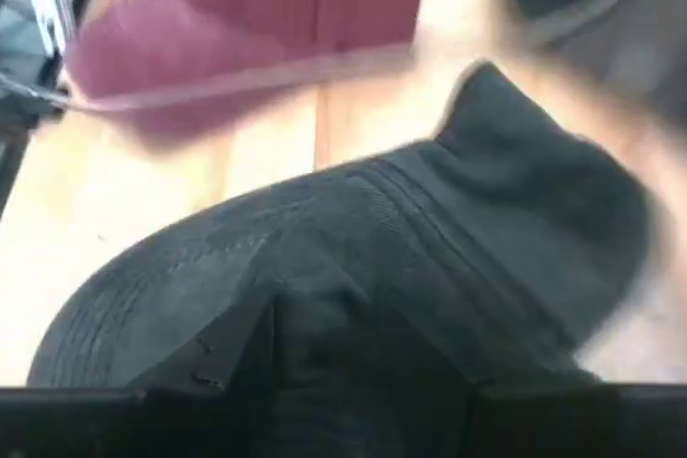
From the fingertips, how far forward (along the gripper axis) is the crown seen at 317,272 (metres)? No need to be exact. Tell me briefly.
Answer:
Something like 0.05 meters.
Is the gripper pointing at the crown seen at 317,272 tightly enough, meaning within 0.03 meters? True or false?
Answer:
True
